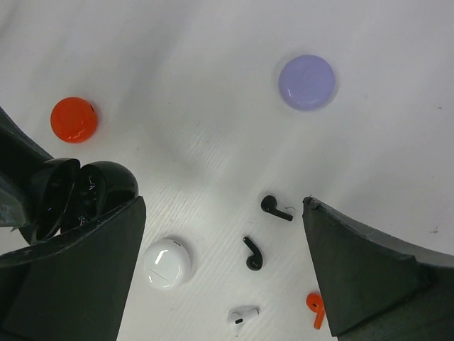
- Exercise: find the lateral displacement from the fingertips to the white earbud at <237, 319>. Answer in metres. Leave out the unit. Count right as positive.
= 0.012
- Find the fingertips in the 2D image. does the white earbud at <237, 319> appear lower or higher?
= lower
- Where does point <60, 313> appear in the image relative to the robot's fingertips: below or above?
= below
